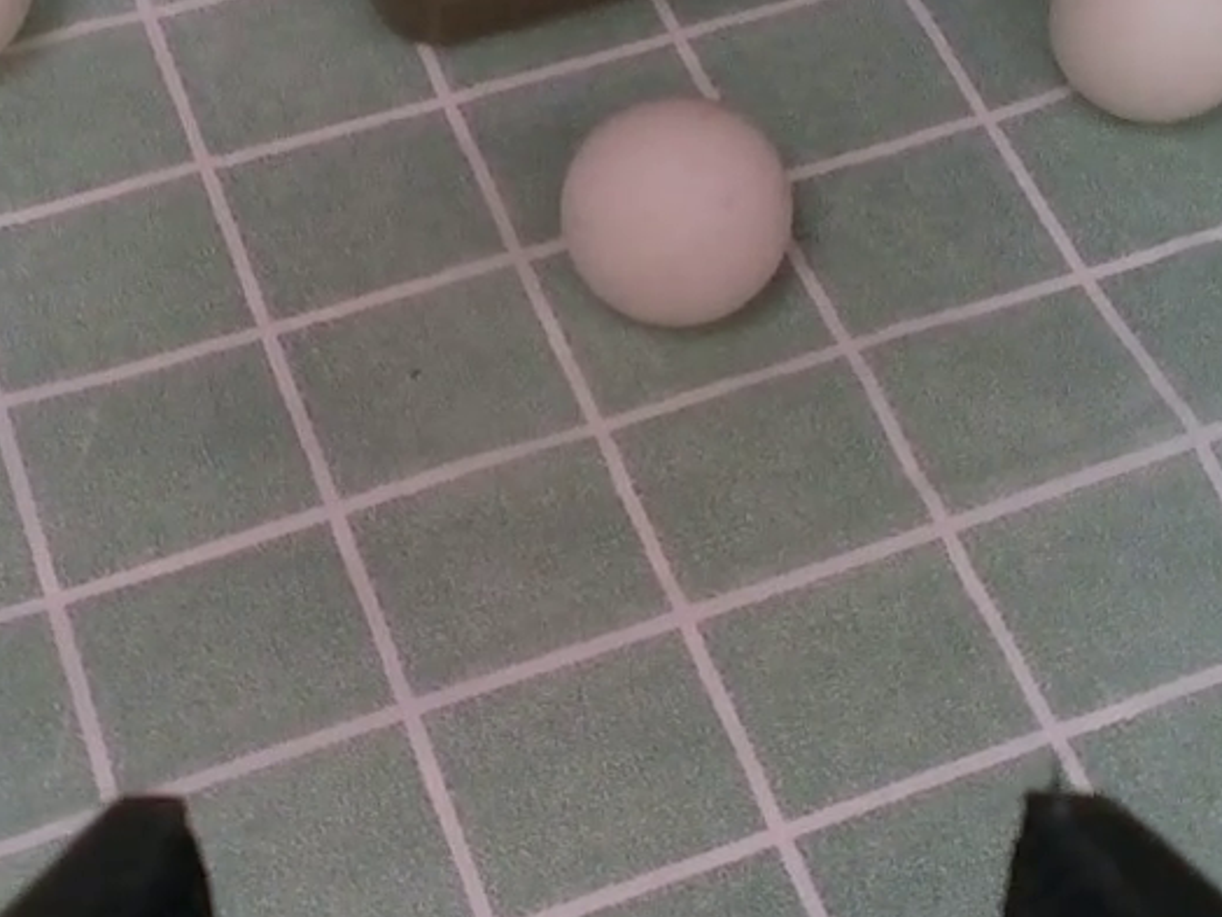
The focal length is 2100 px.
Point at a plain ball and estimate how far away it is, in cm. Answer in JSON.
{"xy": [672, 185], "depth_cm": 35.1}
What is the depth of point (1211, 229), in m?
0.391
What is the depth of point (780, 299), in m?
0.379
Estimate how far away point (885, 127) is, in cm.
40.1
